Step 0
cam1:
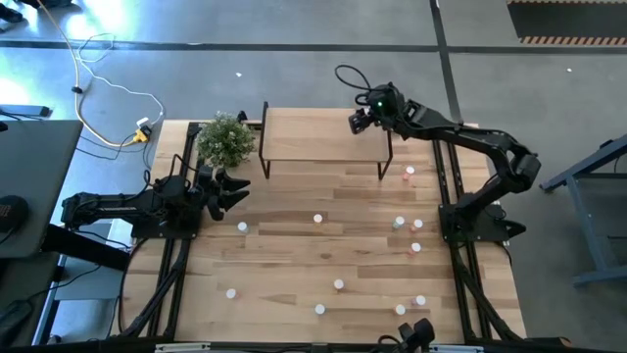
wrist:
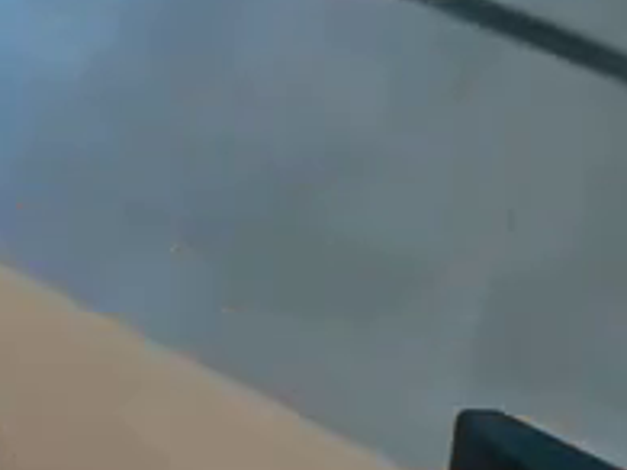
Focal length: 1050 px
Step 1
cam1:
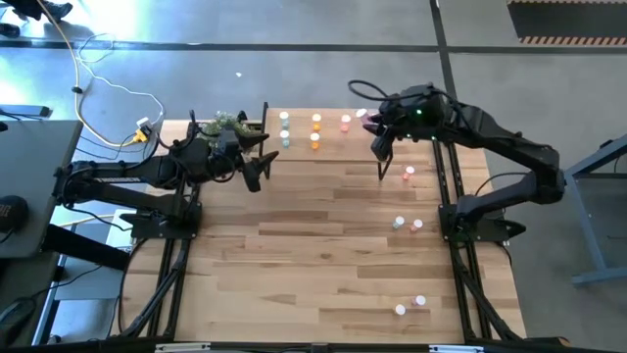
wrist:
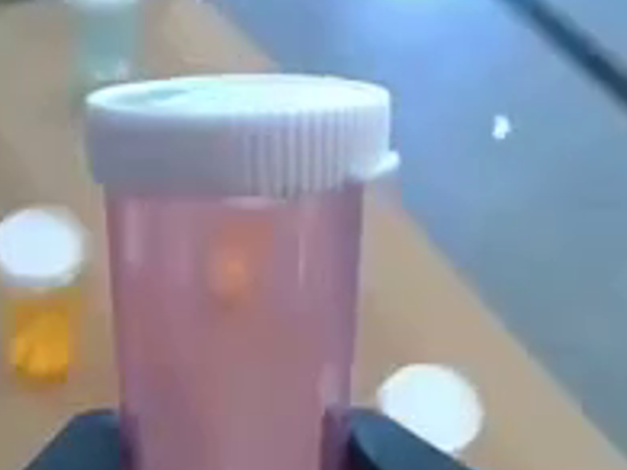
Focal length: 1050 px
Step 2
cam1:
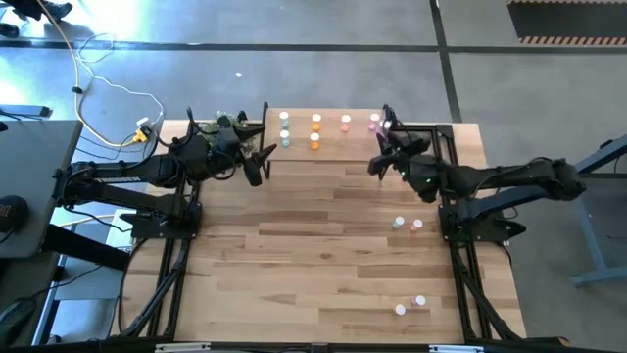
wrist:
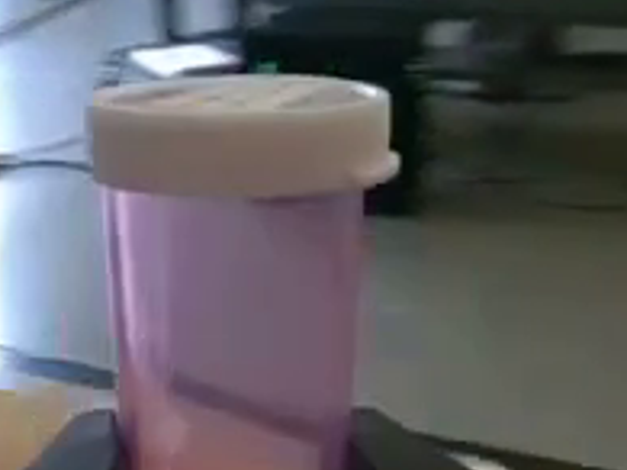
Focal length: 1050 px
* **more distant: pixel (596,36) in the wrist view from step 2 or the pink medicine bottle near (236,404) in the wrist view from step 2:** Pixel (596,36) in the wrist view from step 2.
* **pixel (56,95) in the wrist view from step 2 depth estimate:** 3.8 meters.
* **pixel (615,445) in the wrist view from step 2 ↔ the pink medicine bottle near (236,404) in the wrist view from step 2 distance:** 2.0 meters.
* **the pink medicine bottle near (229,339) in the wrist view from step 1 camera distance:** 0.1 meters.
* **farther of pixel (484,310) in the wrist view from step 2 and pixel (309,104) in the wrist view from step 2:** Pixel (484,310) in the wrist view from step 2.
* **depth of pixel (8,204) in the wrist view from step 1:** 0.4 meters.
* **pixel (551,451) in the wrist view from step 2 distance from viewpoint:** 2.0 meters.
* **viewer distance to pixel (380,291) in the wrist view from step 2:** 2.5 meters.
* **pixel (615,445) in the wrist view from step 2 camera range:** 2.0 meters.
